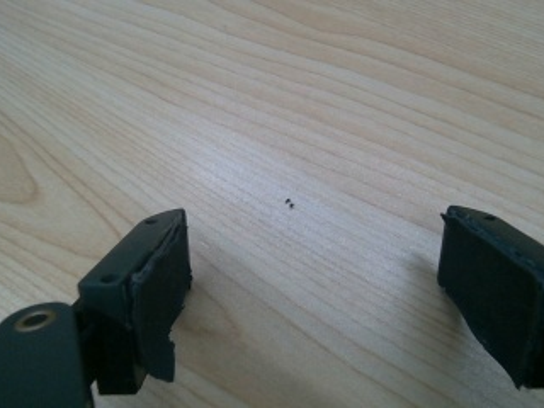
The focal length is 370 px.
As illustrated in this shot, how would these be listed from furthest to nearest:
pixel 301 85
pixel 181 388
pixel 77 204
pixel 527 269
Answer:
pixel 301 85
pixel 77 204
pixel 181 388
pixel 527 269

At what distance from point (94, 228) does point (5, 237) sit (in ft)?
0.087

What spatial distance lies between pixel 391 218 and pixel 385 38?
8.7cm

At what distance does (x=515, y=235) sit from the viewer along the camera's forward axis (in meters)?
0.072

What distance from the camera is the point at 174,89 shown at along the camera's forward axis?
0.469 ft

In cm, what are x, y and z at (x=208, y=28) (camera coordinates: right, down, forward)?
(-2.8, -7.7, 16.2)

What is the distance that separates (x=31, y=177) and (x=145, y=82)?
5.4 cm

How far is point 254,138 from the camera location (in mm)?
130

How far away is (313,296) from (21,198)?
0.321ft

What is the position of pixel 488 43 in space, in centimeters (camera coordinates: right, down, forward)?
(9.2, -6.8, 15.2)

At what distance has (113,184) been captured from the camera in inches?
4.81

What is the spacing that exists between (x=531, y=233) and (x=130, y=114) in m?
0.140

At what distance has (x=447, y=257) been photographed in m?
0.087

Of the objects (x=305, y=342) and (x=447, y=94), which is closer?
(x=305, y=342)

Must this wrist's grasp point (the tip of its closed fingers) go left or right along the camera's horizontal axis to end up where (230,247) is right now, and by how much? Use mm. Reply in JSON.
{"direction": "left", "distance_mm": 25}

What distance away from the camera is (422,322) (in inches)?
3.82

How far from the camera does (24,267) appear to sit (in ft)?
0.356

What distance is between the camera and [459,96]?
0.137 metres

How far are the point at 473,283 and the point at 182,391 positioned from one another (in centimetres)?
7.2

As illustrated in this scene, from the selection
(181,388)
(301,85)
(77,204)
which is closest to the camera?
(181,388)

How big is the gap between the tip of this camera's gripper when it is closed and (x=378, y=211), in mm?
21

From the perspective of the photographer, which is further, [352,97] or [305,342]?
[352,97]

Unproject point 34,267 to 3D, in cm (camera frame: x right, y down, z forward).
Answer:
(-6.9, 1.8, 10.8)

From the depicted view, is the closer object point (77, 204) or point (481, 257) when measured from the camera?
point (481, 257)

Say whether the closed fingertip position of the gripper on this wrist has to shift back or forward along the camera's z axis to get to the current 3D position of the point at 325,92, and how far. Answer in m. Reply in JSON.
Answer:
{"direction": "forward", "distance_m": 0.028}

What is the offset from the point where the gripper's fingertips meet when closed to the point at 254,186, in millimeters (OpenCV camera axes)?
(-18, -14, 8)

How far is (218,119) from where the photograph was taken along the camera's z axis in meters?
0.134
